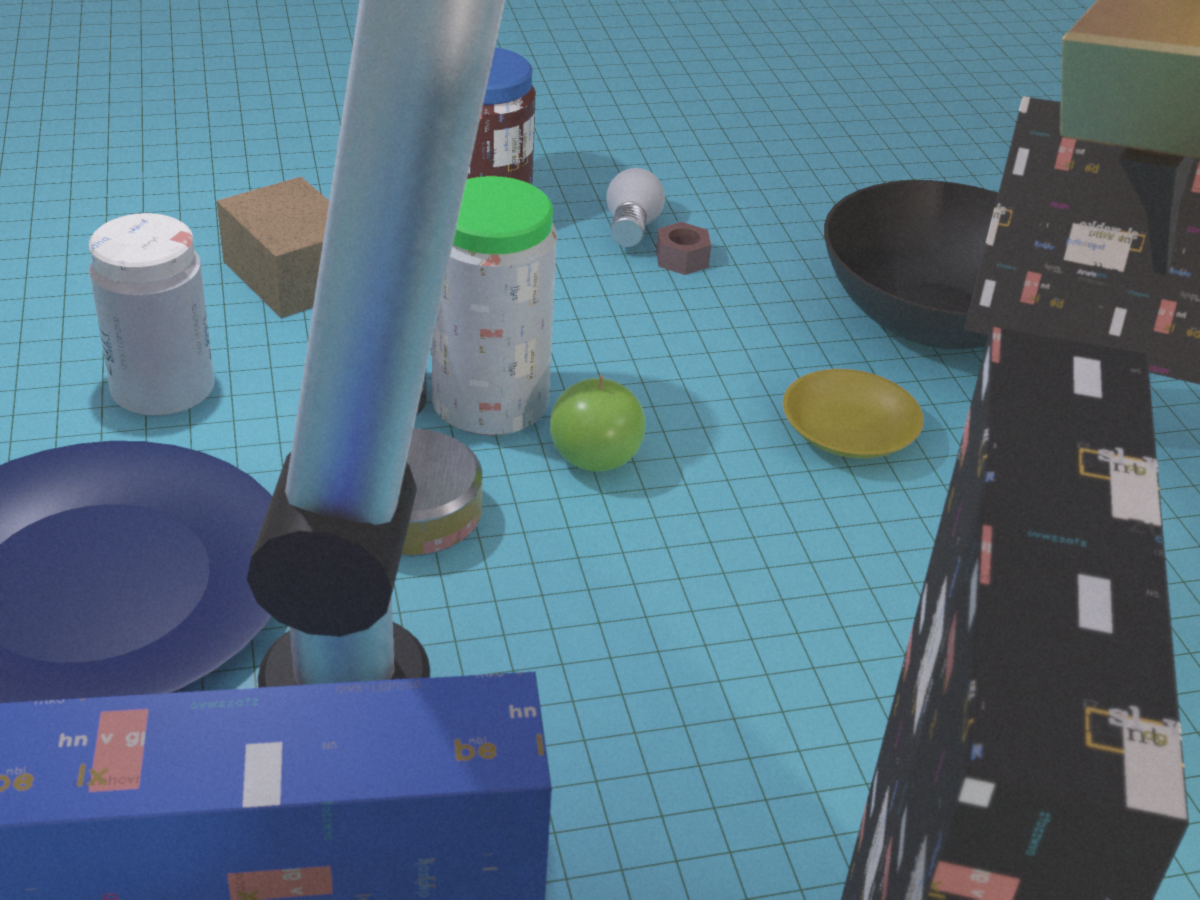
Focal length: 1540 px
| the nut near (683,248) physical width | 4.1 centimeters |
| the bulb near (634,204) aperture needed | 4.2 centimeters |
| depth at the bowl near (913,256) | 117.6 centimeters |
